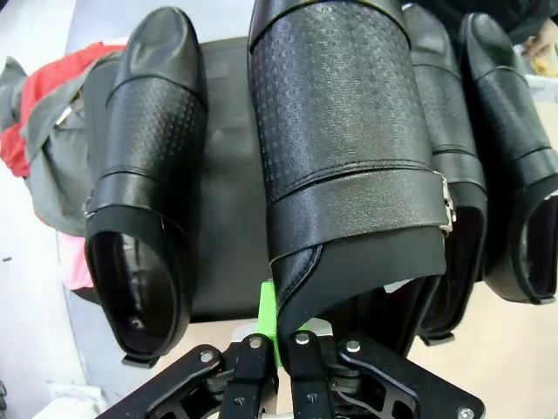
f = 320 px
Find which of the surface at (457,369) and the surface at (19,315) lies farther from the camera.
The surface at (19,315).

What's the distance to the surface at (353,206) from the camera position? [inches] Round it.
4 in.

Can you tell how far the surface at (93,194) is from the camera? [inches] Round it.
7 in.

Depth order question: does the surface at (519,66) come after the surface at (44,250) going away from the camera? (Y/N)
N.

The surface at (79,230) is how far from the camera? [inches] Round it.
19 in.

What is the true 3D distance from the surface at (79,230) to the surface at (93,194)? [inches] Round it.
15 in.

